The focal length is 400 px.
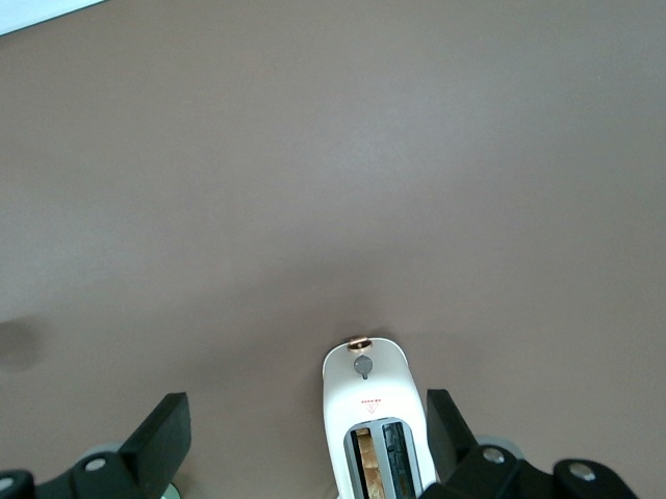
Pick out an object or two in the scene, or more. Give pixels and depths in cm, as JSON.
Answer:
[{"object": "toaster", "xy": [375, 415], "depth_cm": 50.1}]

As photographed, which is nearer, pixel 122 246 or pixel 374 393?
pixel 374 393

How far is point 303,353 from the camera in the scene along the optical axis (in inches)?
26.05

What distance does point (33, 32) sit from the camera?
597 millimetres

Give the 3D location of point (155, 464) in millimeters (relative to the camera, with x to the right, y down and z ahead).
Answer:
(-56, 66, 123)

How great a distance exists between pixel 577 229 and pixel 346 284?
371mm

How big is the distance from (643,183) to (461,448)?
0.680 metres

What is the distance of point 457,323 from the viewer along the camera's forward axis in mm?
649

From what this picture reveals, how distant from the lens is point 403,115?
1.983ft

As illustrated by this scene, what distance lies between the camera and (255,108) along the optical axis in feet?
1.993

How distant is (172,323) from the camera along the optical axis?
659mm

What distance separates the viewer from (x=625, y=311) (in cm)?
64.0

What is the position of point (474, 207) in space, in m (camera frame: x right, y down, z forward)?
(0.214, -0.068, 0.622)

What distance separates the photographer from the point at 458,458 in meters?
0.115

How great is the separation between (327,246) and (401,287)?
0.134 meters

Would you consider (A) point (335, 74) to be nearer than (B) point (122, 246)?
Yes

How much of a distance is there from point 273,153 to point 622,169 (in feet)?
1.754
